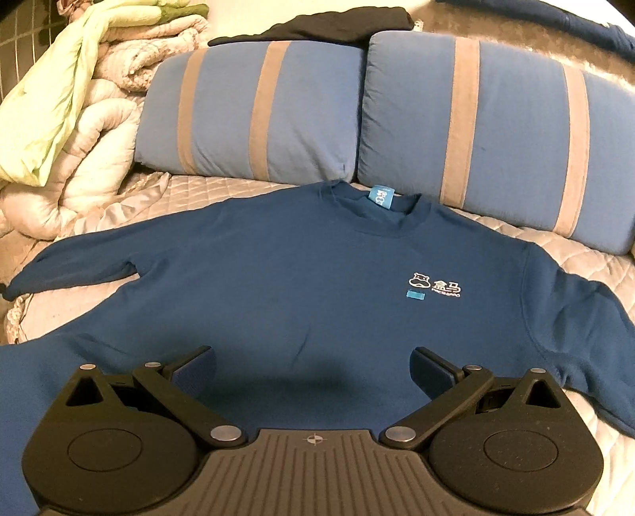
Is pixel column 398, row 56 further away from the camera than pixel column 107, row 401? yes
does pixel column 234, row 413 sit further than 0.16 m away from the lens yes
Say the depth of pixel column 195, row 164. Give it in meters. The estimated depth of pixel column 195, row 164 from the camera is 0.631 m.
